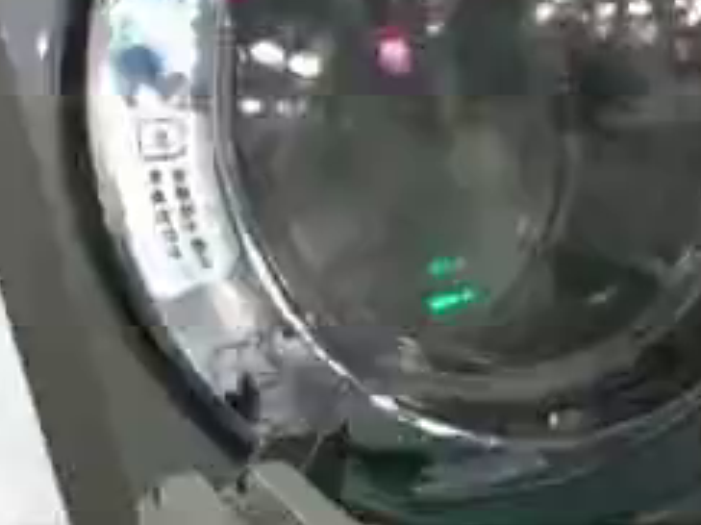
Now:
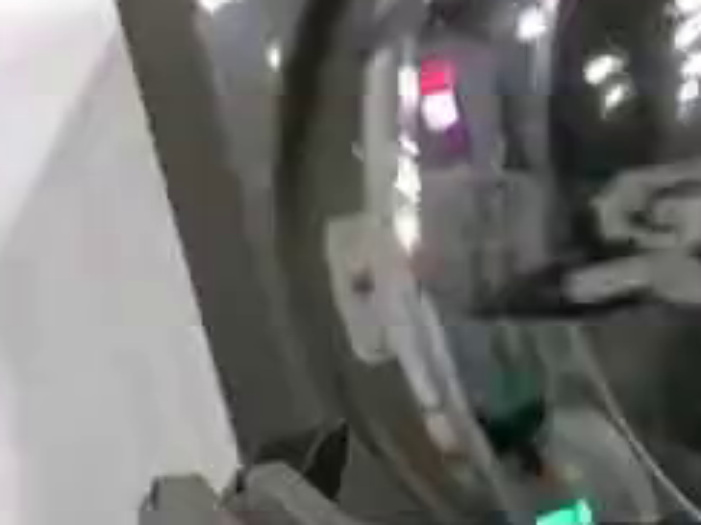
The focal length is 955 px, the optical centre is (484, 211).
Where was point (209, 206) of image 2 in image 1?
out of view
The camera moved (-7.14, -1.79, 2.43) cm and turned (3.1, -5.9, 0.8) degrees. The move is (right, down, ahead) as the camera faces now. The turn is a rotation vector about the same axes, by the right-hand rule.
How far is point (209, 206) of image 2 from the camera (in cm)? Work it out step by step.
In image 1: out of view, so can't triangulate
Estimated depth ≈ 56.5 cm
